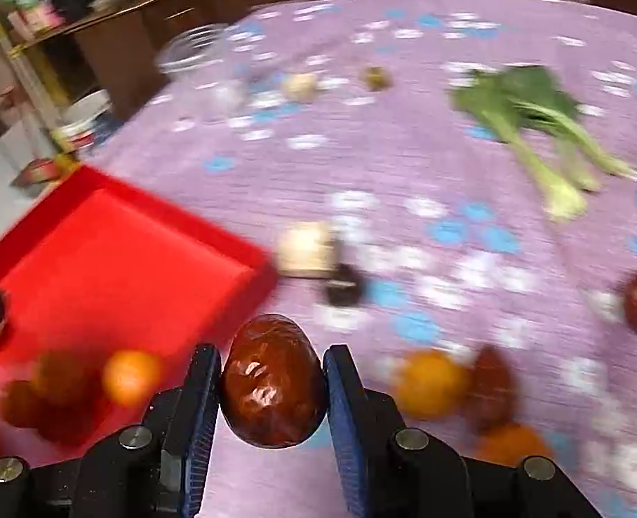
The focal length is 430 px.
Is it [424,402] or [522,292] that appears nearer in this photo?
[424,402]

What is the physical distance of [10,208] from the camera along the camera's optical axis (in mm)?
1957

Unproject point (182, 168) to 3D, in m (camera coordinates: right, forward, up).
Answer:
(-0.125, 0.379, 0.083)

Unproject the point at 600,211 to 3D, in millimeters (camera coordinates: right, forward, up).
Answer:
(193, 246, 30)

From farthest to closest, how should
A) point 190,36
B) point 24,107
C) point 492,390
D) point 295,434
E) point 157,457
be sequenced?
point 24,107 → point 190,36 → point 492,390 → point 295,434 → point 157,457

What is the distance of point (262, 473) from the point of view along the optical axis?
0.634 ft

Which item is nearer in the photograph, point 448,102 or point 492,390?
point 492,390

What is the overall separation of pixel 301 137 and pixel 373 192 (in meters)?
0.103

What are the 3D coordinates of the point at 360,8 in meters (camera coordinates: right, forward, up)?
(0.070, 0.540, 0.355)

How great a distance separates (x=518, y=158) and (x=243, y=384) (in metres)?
0.275

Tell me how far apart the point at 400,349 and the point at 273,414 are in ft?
0.438

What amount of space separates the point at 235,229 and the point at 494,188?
188mm

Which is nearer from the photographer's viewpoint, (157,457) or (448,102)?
(157,457)

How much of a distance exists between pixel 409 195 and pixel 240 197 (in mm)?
131

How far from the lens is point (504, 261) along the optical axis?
0.794 ft

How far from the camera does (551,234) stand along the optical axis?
244 millimetres

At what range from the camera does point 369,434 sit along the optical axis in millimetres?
84

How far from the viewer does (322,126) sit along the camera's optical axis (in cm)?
37.3

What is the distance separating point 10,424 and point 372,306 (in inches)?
9.40

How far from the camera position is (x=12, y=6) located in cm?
133.9

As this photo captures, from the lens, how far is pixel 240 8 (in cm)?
126.5

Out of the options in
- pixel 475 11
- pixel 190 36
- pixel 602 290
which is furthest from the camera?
pixel 475 11

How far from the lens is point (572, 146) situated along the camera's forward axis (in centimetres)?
28.5
